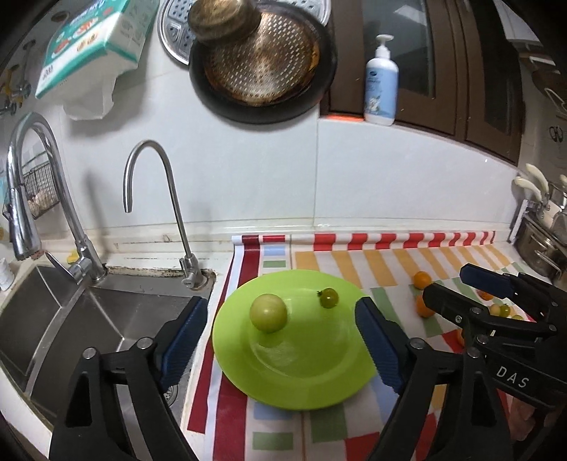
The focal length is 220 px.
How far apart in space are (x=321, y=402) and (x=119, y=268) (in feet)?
1.51

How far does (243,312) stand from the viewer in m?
0.28

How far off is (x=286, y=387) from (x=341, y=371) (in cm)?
6.4

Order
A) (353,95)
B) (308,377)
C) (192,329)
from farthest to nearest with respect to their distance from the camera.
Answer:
1. (353,95)
2. (308,377)
3. (192,329)

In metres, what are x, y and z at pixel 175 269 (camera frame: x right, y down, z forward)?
(-0.204, 0.055, 0.384)

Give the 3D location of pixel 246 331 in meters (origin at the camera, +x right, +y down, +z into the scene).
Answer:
(-0.044, 0.115, 0.258)

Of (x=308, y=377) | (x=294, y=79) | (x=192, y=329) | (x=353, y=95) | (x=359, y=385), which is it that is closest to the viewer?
(x=192, y=329)

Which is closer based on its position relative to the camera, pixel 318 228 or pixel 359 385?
pixel 359 385

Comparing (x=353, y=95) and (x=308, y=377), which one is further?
(x=353, y=95)

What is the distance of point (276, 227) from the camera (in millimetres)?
415

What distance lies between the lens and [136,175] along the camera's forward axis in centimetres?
34.6

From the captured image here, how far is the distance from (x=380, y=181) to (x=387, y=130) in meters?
0.10

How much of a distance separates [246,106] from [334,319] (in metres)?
0.33

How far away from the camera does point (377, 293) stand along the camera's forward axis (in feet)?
1.05

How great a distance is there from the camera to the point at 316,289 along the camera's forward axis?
1.046 feet

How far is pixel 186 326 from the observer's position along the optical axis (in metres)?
0.08

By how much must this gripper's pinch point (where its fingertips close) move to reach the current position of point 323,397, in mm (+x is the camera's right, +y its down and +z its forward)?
(42, 123, 46)

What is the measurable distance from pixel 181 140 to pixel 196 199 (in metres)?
0.12

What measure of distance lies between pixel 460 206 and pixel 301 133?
0.42m

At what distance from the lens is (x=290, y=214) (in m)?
0.41

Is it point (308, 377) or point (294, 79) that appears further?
point (294, 79)

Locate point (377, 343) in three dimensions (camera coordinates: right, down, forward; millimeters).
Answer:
(39, 42, 76)

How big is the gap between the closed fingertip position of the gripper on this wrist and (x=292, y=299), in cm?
18.9

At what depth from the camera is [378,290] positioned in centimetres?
32.5

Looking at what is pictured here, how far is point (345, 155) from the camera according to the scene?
13.55 inches

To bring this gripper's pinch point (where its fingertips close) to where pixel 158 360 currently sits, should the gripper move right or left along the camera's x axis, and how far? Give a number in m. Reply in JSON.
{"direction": "left", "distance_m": 0.044}

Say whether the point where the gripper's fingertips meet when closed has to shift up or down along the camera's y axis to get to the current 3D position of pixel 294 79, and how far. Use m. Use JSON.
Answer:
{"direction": "up", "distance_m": 0.258}
